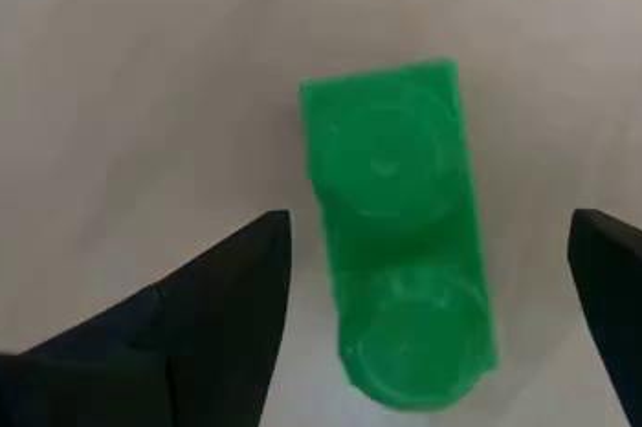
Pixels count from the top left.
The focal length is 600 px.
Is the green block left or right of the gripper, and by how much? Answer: Left by 0.9 centimetres.
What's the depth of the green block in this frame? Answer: 10.2 centimetres.
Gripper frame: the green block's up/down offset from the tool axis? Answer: Up by 2.1 centimetres.
